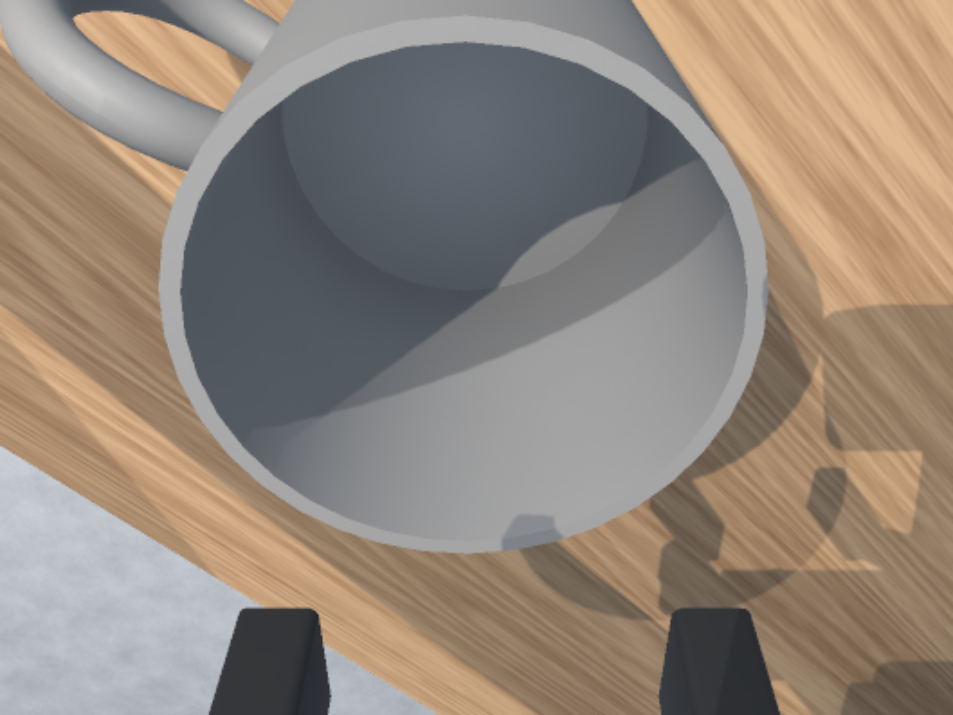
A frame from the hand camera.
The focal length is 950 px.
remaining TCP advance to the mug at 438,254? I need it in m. It's 0.148 m.
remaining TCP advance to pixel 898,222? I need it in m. It's 0.155 m.
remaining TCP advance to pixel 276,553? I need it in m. It's 0.152 m.
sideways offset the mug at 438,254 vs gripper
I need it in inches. About 0.6 in to the left, I think.
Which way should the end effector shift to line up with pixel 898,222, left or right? Confirmed: right.
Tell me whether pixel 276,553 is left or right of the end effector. Easy: left.
